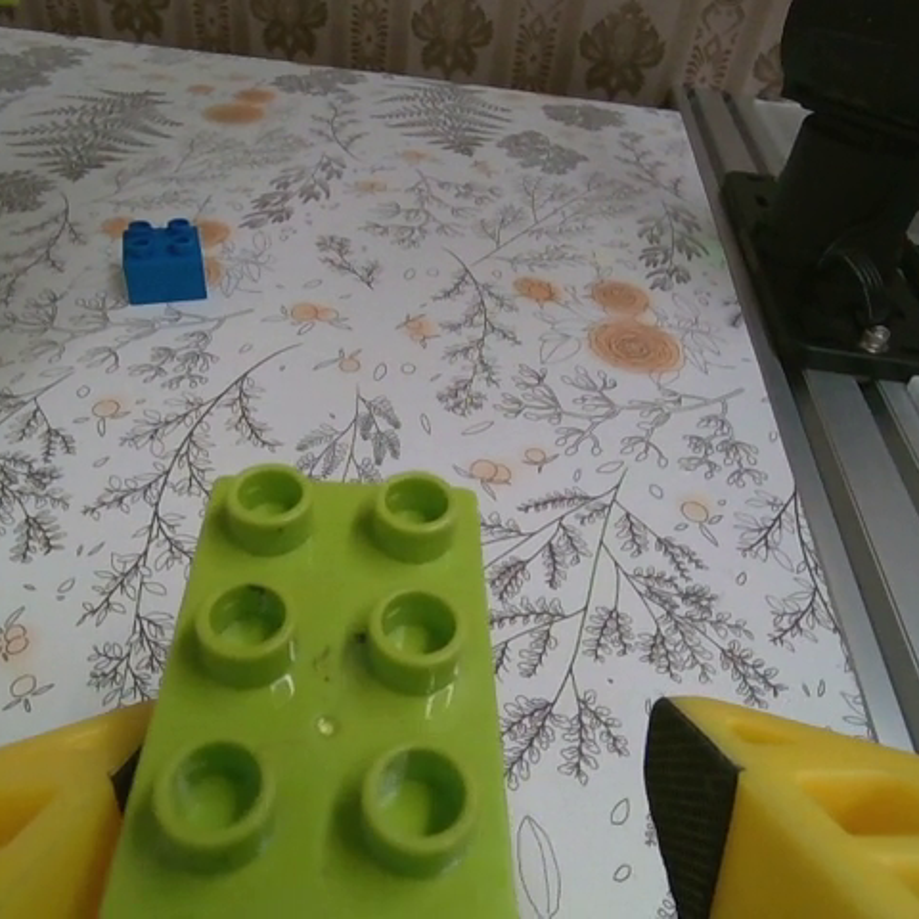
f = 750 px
### If the green toy block near <320, 766> slid into the blue brick near <163, 263>, which way would the blue brick near <163, 263> get knocked from the camera's view, right or left?
left

### A caption banner slides in from one edge of the photo. From which edge, top or bottom, must it come to cover the green toy block near <320, 766> before the blue brick near <163, 263>?
bottom

### If the green toy block near <320, 766> had been mistakenly moved to exactly where the blue brick near <163, 263> is, which way would it need to go back in the image, left or right?
right

### Suppose a depth sensor's output is colored so far things are bright and near things are dark. Which of the green toy block near <320, 766> or the blue brick near <163, 263> shows up brighter?
the blue brick

### Making a collage where they overlap and the real depth order is kept, which of the blue brick near <163, 263> or the green toy block near <320, 766> goes behind?
the blue brick

